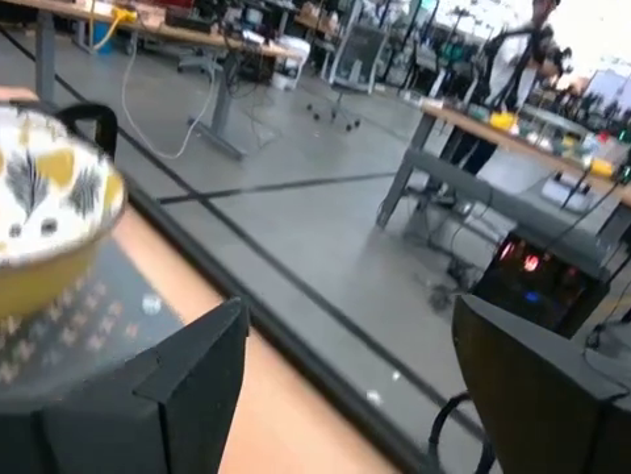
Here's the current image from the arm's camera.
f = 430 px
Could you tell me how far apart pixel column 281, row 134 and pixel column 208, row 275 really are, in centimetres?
351 centimetres

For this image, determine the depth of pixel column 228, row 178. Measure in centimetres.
274 centimetres

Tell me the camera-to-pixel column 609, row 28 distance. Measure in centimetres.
312 centimetres

